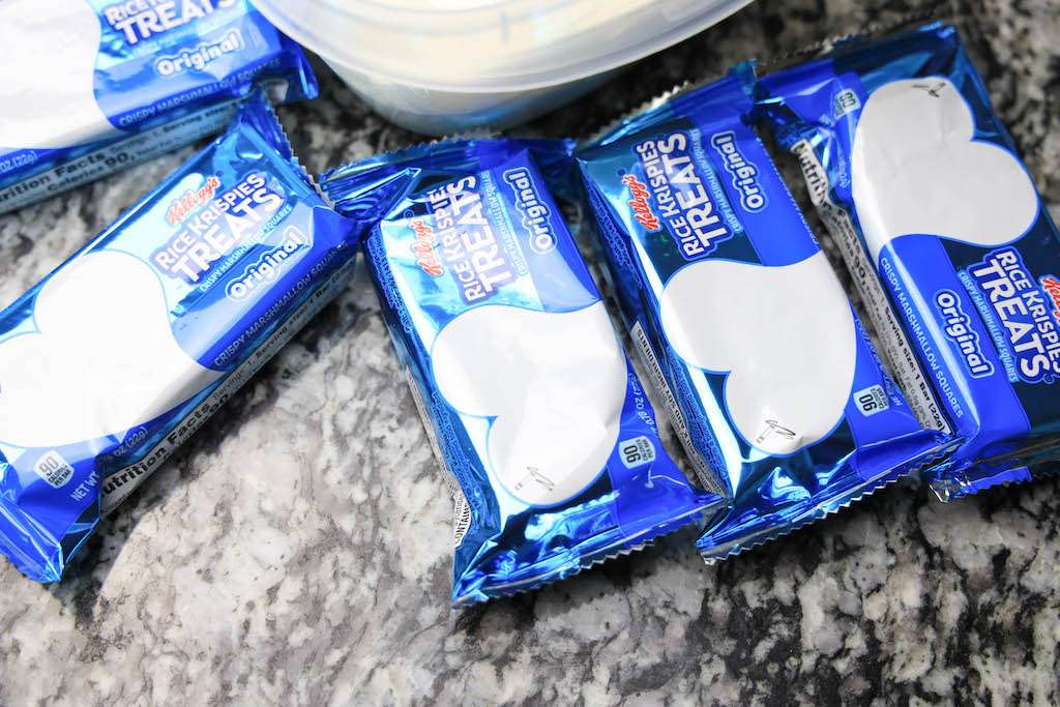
The blue foil wrapper at (742, 320) is approximately 5.1 cm in width.
From one end to the other, the blue foil wrapper at (742, 320) is roughly 10.8 cm.
